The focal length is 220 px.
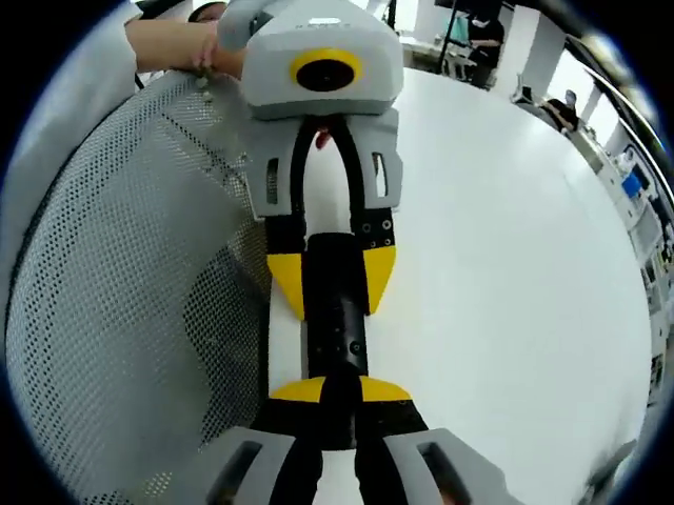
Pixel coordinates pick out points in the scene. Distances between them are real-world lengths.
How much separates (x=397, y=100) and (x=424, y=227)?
0.300 meters

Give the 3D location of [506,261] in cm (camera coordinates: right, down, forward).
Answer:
(16.6, -0.6, 17.5)

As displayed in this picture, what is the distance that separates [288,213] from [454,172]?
0.214m

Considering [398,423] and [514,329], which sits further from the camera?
[514,329]

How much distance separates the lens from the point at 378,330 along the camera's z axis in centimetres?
15.1

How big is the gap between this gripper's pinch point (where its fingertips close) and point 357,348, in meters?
0.010

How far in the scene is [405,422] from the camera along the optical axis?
0.198 feet

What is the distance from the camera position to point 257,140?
107mm

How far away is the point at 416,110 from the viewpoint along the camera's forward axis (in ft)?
0.967

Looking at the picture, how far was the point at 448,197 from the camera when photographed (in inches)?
8.10

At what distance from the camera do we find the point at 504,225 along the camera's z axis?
7.62 inches

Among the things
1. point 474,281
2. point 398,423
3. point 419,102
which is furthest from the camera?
point 419,102

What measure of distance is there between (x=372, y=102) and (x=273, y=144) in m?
0.060

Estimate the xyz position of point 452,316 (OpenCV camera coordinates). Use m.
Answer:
(0.089, 0.038, 0.154)

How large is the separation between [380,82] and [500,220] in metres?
0.206

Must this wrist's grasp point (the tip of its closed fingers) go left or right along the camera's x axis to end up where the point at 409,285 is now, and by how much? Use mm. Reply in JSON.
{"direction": "right", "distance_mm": 43}

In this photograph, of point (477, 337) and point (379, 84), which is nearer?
point (379, 84)

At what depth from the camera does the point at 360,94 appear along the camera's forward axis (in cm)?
8.0

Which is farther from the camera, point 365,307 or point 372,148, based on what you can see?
point 365,307

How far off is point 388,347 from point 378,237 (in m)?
0.076

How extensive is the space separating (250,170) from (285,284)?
0.247ft

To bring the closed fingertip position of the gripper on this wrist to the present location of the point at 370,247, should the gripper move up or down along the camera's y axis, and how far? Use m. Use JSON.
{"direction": "up", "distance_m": 0.068}

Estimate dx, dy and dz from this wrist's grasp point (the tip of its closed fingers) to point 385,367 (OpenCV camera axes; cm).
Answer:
(2.1, 1.3, 1.1)

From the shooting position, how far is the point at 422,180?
0.704 ft

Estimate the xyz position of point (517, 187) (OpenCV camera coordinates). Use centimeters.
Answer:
(25.6, -11.5, 22.5)

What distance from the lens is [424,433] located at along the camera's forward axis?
0.166 ft

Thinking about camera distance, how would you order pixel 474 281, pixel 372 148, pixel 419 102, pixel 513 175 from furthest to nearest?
pixel 419 102, pixel 513 175, pixel 474 281, pixel 372 148
